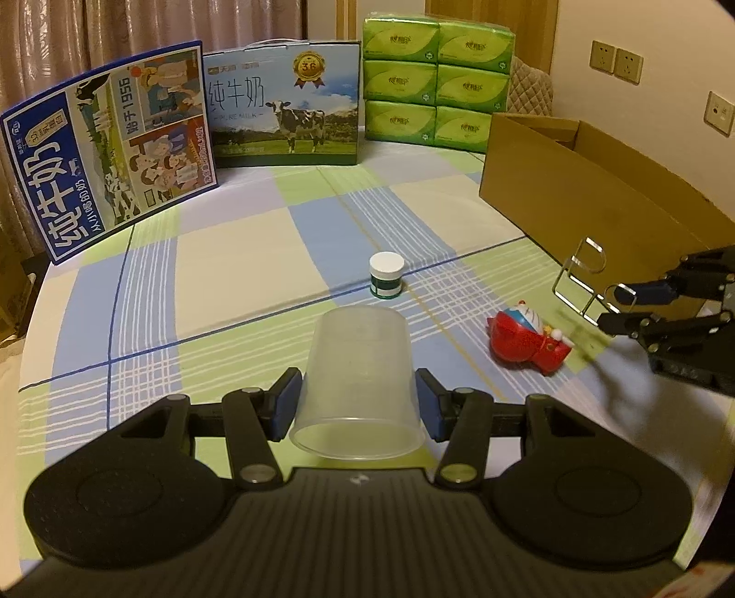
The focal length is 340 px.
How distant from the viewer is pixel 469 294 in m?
0.318

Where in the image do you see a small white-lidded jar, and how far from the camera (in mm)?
(387, 276), 298 mm

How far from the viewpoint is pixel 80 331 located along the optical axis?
262 mm

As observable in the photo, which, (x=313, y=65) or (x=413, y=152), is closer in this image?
(x=313, y=65)

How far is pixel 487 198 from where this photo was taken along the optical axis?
1.464 ft

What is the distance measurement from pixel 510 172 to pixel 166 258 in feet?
1.407

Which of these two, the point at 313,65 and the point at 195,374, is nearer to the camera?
the point at 195,374

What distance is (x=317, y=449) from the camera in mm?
138

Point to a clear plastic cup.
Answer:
[359,368]

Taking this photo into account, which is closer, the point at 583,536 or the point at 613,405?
the point at 583,536

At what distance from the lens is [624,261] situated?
26.2cm

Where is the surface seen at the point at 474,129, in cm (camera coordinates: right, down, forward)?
(21.3, -29.8, 55.9)

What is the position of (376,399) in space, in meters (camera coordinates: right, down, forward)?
(0.007, 0.041, 0.125)

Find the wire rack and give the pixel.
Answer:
[589,239]

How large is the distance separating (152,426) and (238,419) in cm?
2.5

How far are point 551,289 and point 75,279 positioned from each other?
0.553 m

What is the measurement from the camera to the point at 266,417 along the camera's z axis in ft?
0.334

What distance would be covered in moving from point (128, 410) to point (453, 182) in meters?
0.501

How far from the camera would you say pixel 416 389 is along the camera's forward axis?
0.133 m

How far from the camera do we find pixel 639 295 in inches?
7.75
